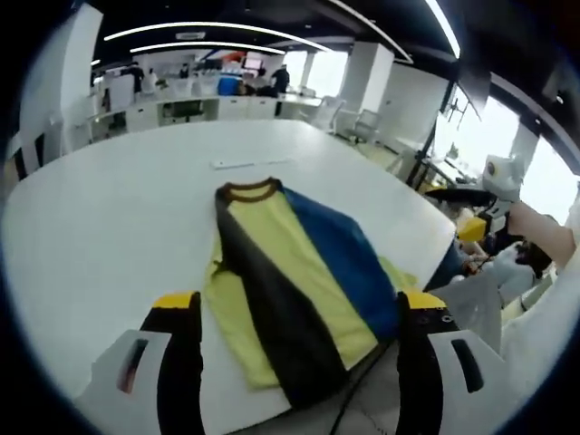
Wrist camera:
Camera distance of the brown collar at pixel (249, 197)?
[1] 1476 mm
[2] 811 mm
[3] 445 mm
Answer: [3]
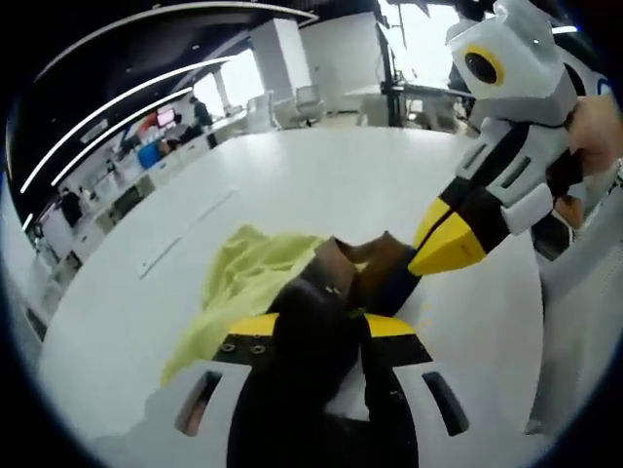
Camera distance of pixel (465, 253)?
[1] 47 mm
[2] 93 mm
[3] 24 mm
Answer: [2]
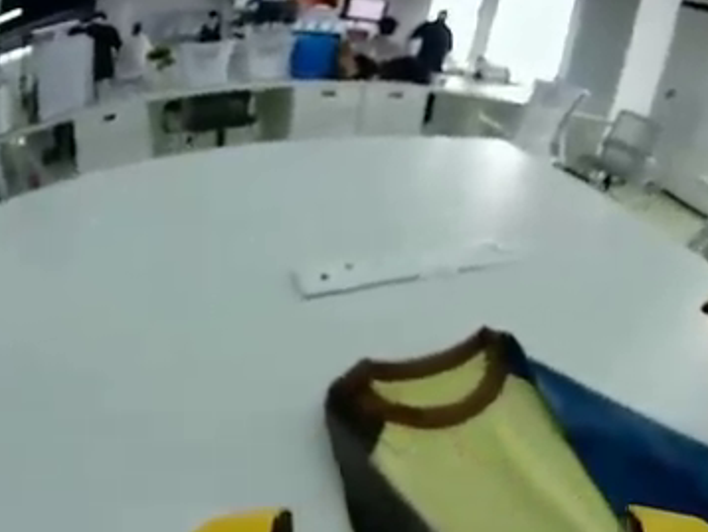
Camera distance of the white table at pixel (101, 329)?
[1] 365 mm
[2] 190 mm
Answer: [1]
